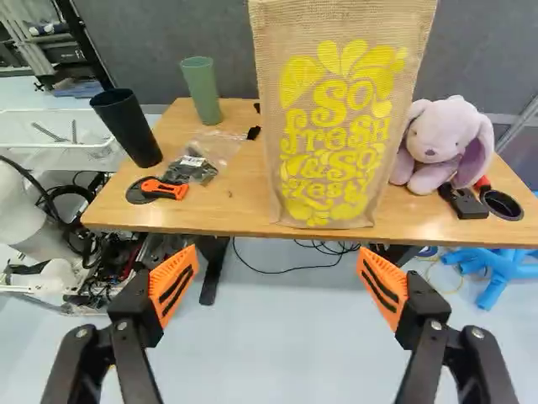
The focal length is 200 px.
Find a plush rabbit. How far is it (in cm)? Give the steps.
Location: (445, 143)
Edges: (438, 187), (452, 96)
Apparent size = √((452 − 438)² + (187 − 96)²) = 92 px
Actual size ≈ 17.8 cm
Depth = focal length × actual size ÷ apparent size = 200 × 17.8 ÷ 92 = 38.7 cm
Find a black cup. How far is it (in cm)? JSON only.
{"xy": [129, 127], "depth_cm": 43.1}
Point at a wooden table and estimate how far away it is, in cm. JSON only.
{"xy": [244, 212], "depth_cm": 42.5}
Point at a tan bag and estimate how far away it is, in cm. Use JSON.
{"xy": [332, 127], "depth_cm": 26.2}
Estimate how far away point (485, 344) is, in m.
0.070
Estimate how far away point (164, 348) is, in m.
0.822
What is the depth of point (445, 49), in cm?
65.6
